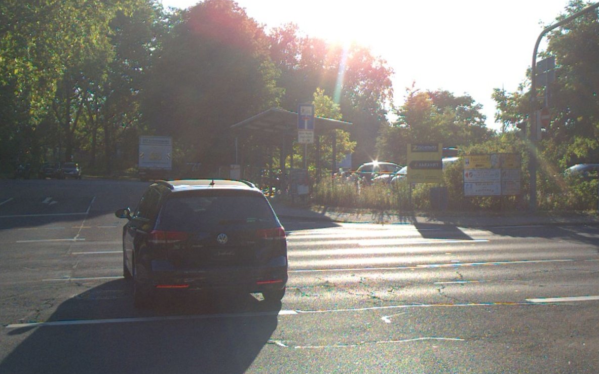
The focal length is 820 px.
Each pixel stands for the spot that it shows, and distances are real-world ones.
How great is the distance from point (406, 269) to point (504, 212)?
1326cm

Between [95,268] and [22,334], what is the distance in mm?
5985

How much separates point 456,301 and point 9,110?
55.6 m

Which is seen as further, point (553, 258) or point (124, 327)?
point (553, 258)

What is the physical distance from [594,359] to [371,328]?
2468 millimetres

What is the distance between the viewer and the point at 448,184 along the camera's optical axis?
2724 centimetres

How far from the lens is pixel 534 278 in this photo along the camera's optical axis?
1253cm

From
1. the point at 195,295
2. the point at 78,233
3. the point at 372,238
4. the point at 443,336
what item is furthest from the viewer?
the point at 78,233

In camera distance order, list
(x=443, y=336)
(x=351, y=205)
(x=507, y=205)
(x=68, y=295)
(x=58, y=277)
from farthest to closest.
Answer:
1. (x=351, y=205)
2. (x=507, y=205)
3. (x=58, y=277)
4. (x=68, y=295)
5. (x=443, y=336)

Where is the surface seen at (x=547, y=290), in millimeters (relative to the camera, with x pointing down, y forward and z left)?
(1359, 11071, -3403)

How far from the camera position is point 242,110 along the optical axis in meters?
64.4

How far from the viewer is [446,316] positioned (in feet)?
30.5

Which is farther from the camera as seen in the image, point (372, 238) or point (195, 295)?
point (372, 238)

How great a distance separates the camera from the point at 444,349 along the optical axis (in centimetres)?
743

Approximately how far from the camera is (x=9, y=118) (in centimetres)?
5966

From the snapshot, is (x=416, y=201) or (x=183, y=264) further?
(x=416, y=201)

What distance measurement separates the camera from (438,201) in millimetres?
26729

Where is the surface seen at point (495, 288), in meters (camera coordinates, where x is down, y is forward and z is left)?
(1.39, 11.53, -2.79)

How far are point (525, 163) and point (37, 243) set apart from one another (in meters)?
16.1

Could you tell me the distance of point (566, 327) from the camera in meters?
8.47

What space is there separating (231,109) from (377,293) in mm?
53790

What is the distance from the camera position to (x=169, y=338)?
322 inches

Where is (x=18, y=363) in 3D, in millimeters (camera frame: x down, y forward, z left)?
(1434, 7204, 2381)
